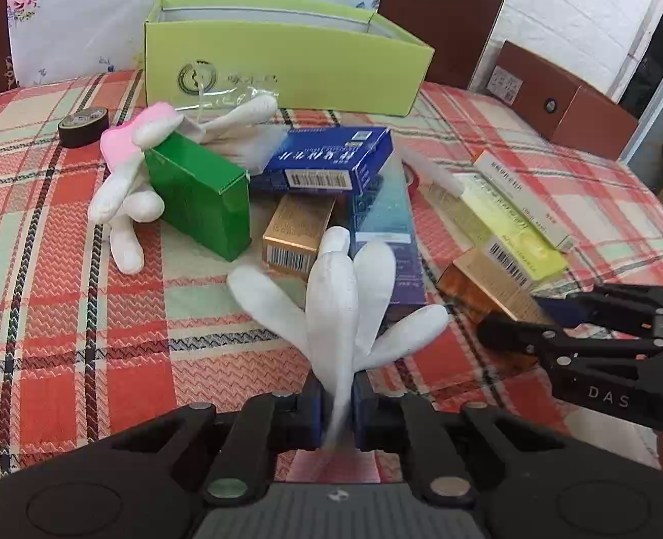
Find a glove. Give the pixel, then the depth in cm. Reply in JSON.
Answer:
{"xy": [338, 308], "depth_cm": 13.4}

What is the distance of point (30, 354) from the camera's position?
0.464 ft

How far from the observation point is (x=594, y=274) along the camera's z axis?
1.007 feet

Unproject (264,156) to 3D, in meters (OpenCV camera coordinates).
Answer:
(-0.040, -0.068, 0.217)

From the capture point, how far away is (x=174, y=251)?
0.21 metres

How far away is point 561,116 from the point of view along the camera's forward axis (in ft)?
1.52

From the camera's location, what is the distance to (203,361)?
0.549 feet

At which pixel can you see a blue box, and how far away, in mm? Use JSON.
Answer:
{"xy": [325, 159], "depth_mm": 208}

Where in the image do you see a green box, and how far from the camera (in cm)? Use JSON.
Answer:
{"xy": [199, 197], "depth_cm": 17.7}

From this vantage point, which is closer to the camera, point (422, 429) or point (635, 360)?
point (422, 429)

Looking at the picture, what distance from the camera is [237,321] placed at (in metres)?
0.19

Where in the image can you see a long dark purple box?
(389, 237)

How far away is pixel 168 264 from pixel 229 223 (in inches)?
1.84

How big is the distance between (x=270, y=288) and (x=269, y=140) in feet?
0.35

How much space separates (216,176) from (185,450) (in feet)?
0.43

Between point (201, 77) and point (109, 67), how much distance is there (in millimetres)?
202

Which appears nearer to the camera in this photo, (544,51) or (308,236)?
(308,236)

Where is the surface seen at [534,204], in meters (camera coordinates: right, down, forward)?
(0.170, -0.056, 0.280)

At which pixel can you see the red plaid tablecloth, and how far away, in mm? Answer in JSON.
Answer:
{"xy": [49, 308], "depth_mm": 161}

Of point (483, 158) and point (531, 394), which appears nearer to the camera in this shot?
point (531, 394)

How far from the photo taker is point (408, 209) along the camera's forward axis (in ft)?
0.74

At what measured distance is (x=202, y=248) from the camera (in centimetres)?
21.3
